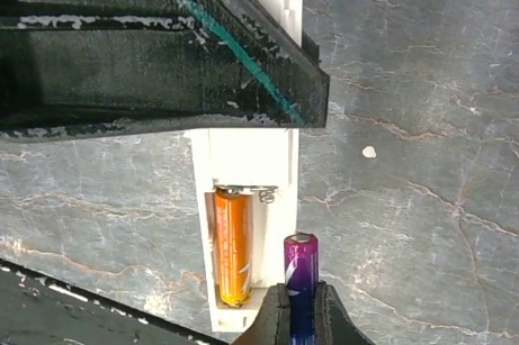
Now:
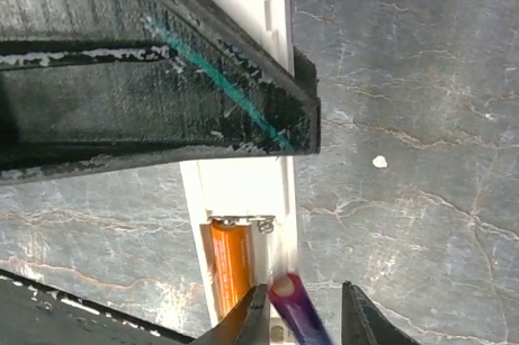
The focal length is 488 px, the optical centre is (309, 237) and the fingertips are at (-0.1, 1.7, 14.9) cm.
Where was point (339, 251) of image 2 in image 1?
[328, 240]
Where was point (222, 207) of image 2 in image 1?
[227, 177]
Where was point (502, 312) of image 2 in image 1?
[484, 302]
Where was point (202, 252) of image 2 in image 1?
[204, 221]
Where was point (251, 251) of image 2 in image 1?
[252, 220]
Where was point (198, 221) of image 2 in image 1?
[203, 190]
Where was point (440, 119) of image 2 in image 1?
[428, 112]
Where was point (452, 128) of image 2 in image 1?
[438, 121]
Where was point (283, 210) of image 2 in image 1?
[285, 181]
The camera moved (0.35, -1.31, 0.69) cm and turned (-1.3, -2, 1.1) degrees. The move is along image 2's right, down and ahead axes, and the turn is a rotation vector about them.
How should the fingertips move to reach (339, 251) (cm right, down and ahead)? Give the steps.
In image 1: (328, 240)
Lens distortion: small
Corrected for the turn = (328, 240) rotated by (1.3, 2, -1.1) degrees = (345, 228)
Disparity in y = 228 - 251 = -23 px
Pixels from centre = 228 - 237 = -9 px
Depth = (focal length * move down - pixels from centre * move ahead) / disparity = (488 * (-1.31) - (-9) * 0.69) / (-23) = (-639.28 - (-6.21)) / (-23) = -633.07 / (-23) = 27.5 cm
Right of the camera = (x - centre x) * depth / focal length = (339 - 309) * 27.5 / 488 = 1.7 cm
Down from the camera = (y - centre y) * depth / focal length = (251 - 237) * 27.5 / 488 = 0.8 cm
Offset = (right, down, depth) - fingertips = (1.7, 0.8, 27.5) - (-0.1, 1.7, 14.9) = (1.8, -0.9, 12.6) cm
Is that point where the fingertips would close? no
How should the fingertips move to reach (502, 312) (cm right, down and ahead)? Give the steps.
In image 1: (484, 302)
Lens distortion: small
Corrected for the turn = (484, 302) rotated by (1.3, 2, -1.1) degrees = (504, 288)
Disparity in y = 288 - 312 = -24 px
Pixels from centre = 288 - 237 = 51 px
Depth = (focal length * move down - pixels from centre * move ahead) / disparity = (488 * (-1.31) - 51 * 0.69) / (-24) = (-639.28 - 35.19) / (-24) = -674.47 / (-24) = 28.1 cm
Right of the camera = (x - centre x) * depth / focal length = (502 - 309) * 28.1 / 488 = 11.1 cm
Down from the camera = (y - centre y) * depth / focal length = (312 - 237) * 28.1 / 488 = 4.3 cm
Offset = (right, down, depth) - fingertips = (11.1, 4.3, 28.1) - (-0.1, 1.7, 14.9) = (11.2, 2.6, 13.2) cm
Is that point where the fingertips would close? no
